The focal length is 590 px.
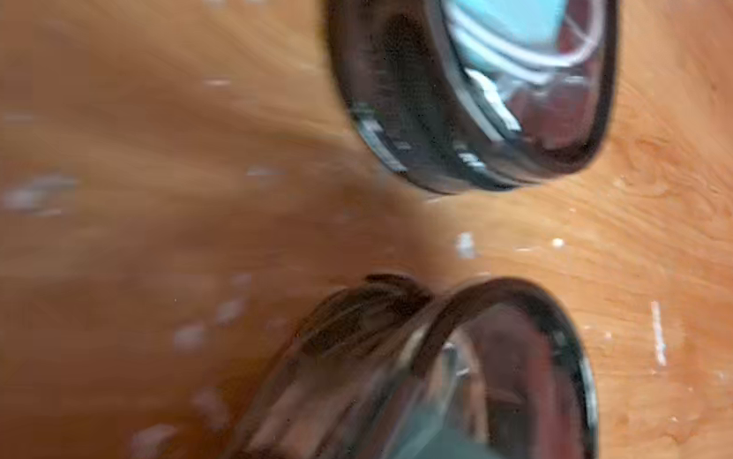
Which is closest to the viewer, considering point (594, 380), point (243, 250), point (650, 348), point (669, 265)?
point (243, 250)

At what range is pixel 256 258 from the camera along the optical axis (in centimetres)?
12.1

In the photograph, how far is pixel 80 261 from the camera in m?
0.101

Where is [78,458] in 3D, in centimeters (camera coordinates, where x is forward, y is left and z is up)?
(9.9, 4.2, -3.2)

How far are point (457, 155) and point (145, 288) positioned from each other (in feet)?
0.220

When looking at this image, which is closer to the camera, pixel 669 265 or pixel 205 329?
pixel 205 329

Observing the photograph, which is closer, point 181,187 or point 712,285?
point 181,187

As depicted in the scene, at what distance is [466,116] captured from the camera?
12.3 centimetres

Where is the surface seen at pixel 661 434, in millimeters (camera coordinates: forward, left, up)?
(241, -129, -84)

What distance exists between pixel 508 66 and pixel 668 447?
198 millimetres

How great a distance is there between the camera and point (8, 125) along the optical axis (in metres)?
0.097

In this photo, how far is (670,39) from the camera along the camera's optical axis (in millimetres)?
284

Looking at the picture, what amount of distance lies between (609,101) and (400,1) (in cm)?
6.8

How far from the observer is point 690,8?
310mm

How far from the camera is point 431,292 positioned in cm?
15.2

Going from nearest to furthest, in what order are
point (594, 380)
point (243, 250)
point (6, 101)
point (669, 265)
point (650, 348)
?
point (6, 101), point (243, 250), point (594, 380), point (650, 348), point (669, 265)

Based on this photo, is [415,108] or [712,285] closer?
[415,108]

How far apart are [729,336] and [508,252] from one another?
0.224 meters

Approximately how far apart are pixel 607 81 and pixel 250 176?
99 mm

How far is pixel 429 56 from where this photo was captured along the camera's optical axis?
0.394 feet

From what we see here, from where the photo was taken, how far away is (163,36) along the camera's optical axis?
113 mm

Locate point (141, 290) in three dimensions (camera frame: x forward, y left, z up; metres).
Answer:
(0.107, 0.036, -0.009)

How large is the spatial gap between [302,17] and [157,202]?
50mm
